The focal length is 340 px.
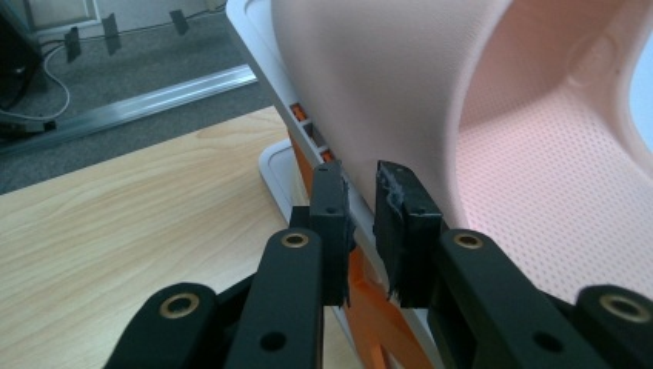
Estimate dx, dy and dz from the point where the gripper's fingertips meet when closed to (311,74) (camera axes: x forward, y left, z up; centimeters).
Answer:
(1.4, 1.5, 4.4)

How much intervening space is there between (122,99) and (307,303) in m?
1.308

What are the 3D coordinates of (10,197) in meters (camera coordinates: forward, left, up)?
(0.291, 0.278, -0.011)

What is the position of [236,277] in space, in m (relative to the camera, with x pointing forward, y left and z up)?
(0.276, 0.075, -0.077)

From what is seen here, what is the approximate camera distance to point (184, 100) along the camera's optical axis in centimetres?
114.3

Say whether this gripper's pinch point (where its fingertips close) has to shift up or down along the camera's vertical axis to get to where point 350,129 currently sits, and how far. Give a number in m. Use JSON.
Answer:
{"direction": "up", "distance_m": 0.022}

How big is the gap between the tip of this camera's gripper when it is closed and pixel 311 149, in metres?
0.025

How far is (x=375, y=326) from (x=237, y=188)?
0.625 feet

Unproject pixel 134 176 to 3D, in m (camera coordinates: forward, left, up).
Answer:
(0.309, 0.179, 0.008)

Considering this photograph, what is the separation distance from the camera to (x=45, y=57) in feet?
3.876

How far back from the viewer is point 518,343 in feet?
0.163

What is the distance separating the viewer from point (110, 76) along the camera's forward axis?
116.6 cm

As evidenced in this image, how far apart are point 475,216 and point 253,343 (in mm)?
142

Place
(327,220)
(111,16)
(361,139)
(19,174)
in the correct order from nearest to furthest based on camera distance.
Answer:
1. (327,220)
2. (361,139)
3. (19,174)
4. (111,16)

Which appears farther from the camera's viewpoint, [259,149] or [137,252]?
[259,149]

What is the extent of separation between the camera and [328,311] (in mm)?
270

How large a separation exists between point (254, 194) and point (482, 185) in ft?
0.661

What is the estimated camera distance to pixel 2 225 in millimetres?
281

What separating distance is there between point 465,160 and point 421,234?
116 millimetres

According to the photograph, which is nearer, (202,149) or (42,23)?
(202,149)

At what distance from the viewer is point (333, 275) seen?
84 millimetres

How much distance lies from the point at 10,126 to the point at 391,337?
4.315ft

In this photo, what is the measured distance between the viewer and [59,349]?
24.4 centimetres

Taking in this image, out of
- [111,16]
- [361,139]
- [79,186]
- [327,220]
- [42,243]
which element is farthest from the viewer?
[111,16]

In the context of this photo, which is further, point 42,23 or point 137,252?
point 42,23

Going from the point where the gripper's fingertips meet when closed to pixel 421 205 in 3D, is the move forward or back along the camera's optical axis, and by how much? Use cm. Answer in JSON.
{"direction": "back", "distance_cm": 3.0}

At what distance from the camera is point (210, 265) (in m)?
0.279
